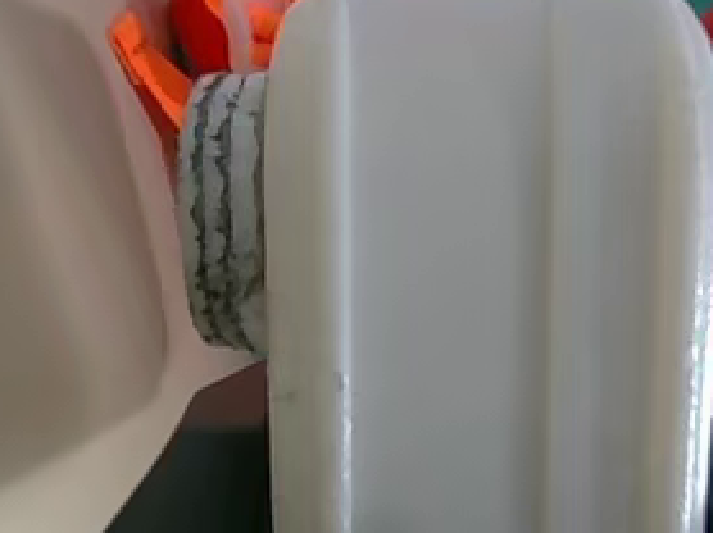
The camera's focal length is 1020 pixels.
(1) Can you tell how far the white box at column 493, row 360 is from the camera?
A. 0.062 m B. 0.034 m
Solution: A
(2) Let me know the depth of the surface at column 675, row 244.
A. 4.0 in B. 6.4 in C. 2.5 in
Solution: C
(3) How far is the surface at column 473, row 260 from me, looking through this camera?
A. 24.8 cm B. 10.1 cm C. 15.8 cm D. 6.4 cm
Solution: D
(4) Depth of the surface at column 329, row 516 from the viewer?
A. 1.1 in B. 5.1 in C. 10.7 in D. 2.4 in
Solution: D
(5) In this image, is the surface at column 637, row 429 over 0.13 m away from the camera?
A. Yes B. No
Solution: B
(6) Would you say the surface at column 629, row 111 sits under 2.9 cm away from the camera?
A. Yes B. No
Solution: B
